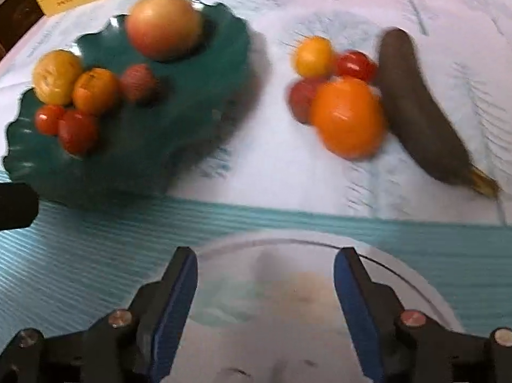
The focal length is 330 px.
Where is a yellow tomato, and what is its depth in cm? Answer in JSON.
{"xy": [313, 56], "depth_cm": 22.1}
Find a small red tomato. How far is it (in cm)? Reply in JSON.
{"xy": [46, 120], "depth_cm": 23.9}
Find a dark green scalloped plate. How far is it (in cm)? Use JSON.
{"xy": [142, 141], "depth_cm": 22.8}
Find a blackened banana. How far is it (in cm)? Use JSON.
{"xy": [421, 127], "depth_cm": 17.0}
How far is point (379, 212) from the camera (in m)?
0.17
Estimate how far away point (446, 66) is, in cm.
23.2
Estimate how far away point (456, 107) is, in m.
0.21
